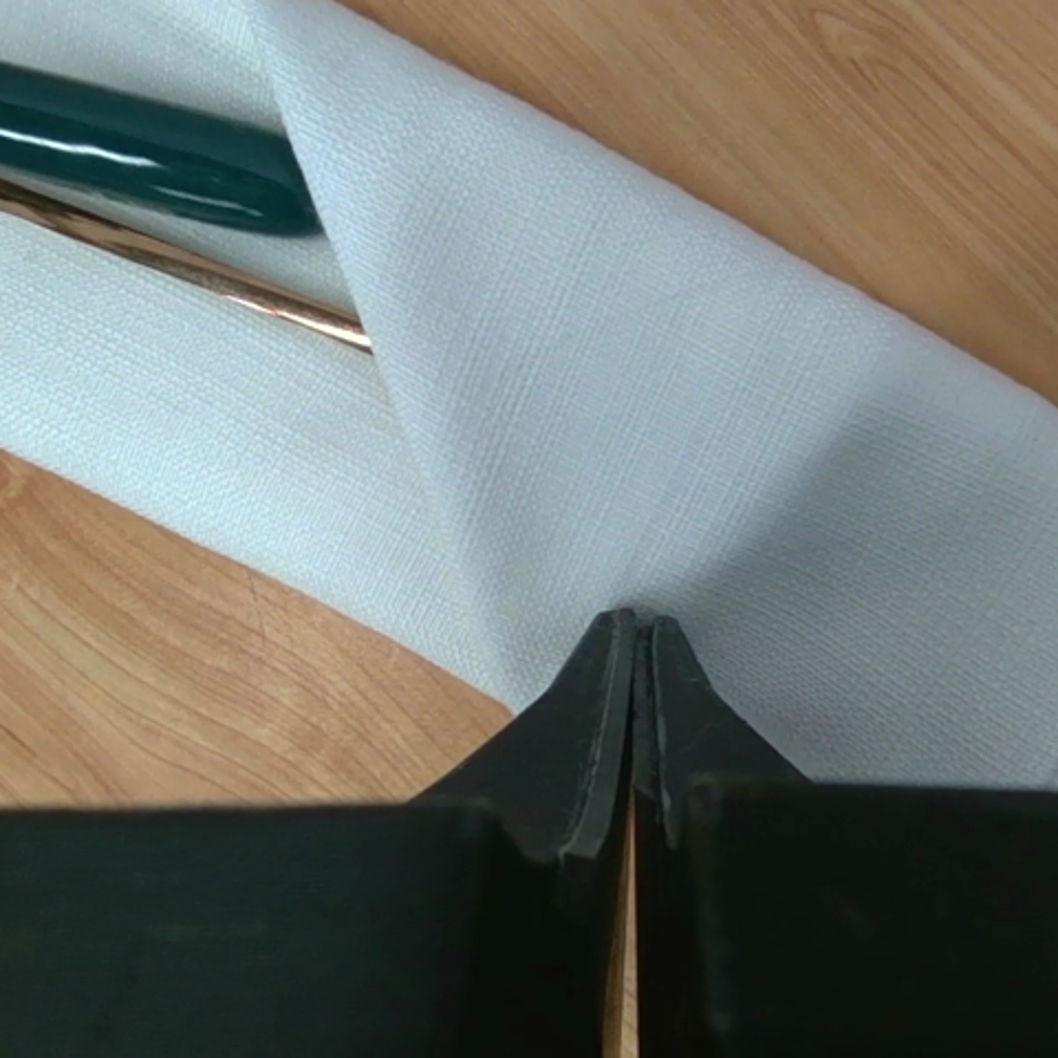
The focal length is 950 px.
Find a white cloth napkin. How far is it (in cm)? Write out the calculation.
Position in the image: (646, 428)
Edge pixels: (354, 619), (588, 139)
Size in the image = sqrt((588 - 354)**2 + (619 - 139)**2) = 534 px
Real size ~ 8.2 cm
Distance from the camera = focal length * real size / size in the image = 950 * 8.2 / 534 = 14.6 cm
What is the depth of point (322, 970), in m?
0.03
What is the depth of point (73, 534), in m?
0.17
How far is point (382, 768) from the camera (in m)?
0.17
